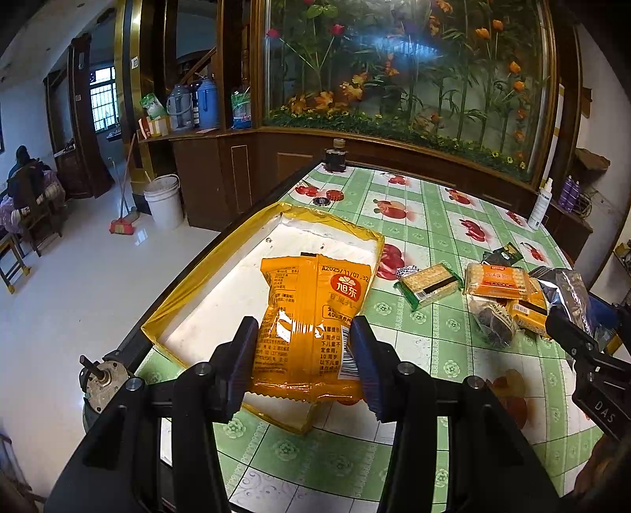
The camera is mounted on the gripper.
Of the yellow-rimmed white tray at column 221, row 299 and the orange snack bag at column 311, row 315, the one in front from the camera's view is the orange snack bag.
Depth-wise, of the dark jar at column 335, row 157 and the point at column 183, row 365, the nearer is the point at column 183, row 365.
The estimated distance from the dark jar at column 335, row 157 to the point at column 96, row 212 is 2966 mm.
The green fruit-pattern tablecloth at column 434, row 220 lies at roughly 467 mm from the camera.
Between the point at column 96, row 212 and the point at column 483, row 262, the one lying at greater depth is the point at column 96, row 212.
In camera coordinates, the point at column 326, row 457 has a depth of 157 mm.
